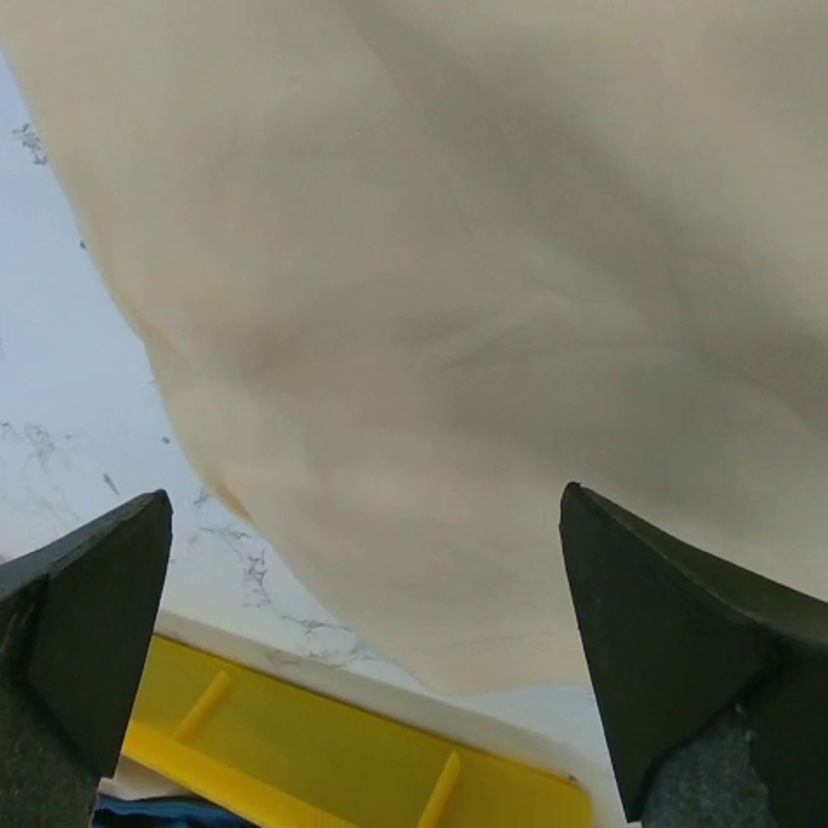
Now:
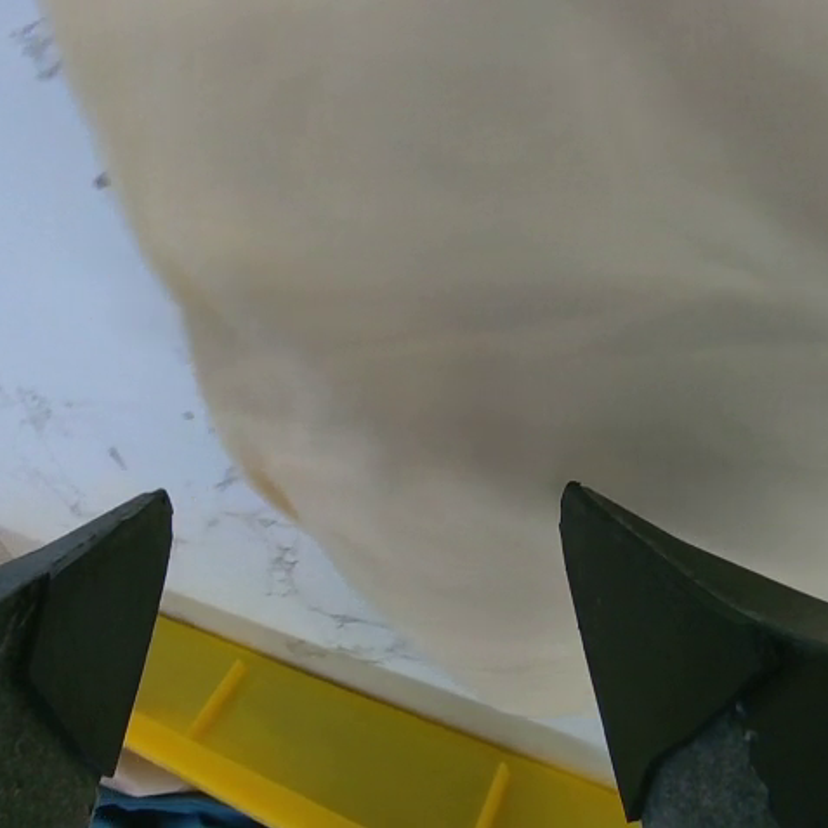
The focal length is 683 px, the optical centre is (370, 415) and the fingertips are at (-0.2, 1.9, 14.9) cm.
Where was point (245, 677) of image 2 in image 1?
[229, 687]
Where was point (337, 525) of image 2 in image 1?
[299, 534]
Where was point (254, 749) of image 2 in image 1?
[234, 749]
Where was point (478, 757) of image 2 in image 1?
[432, 751]
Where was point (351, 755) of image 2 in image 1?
[321, 753]
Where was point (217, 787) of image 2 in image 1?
[204, 785]
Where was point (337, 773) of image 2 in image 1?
[313, 771]
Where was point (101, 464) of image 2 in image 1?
[97, 490]
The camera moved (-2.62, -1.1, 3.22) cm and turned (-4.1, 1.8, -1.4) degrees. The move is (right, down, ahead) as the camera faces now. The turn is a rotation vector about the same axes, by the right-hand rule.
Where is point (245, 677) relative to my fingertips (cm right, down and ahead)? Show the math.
In image 1: (229, 687)
Lens distortion: small
With the camera's turn undone = (229, 687) rotated by (4.1, -1.8, 1.4) degrees = (204, 630)
Parallax in y = 630 − 677 = -47 px
Pixels from centre = 630 − 415 = 215 px
Depth = (focal length × move down − pixels from centre × move ahead) / parallax = (683 × (-1.1) − 215 × 3.22) / (-47) = (-751.3 − 692.3) / (-47) = -1443.6 / (-47) = 30.7 cm
Right of the camera ≈ -5.6 cm
Down from the camera ≈ 11.9 cm
Offset = (right, down, depth) − fingertips = (-5.6, 11.9, 30.7) − (-0.2, 1.9, 14.9) = (-5.4, 10.0, 15.8) cm
Would closing now pinch that exact spot? no
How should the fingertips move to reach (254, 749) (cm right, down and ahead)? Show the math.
In image 1: (234, 749)
Lens distortion: small
With the camera's turn undone = (234, 749) rotated by (4.1, -1.8, 1.4) degrees = (209, 689)
Parallax in y = 689 − 749 = -60 px
Pixels from centre = 689 − 415 = 274 px
Depth = (focal length × move down − pixels from centre × move ahead) / parallax = (683 × (-1.1) − 274 × 3.22) / (-60) = (-751.3 − 882.28) / (-60) = -1633.58 / (-60) = 27.2 cm
Right of the camera = (x − centre x) × depth / focal length = (254 − 370) × 27.2 / 683 = -4.6 cm
Down from the camera = (y − centre y) × depth / focal length = (749 − 415) × 27.2 / 683 = 13.3 cm
Offset = (right, down, depth) − fingertips = (-4.6, 13.3, 27.2) − (-0.2, 1.9, 14.9) = (-4.4, 11.4, 12.3) cm
Would closing now pinch that exact spot? no
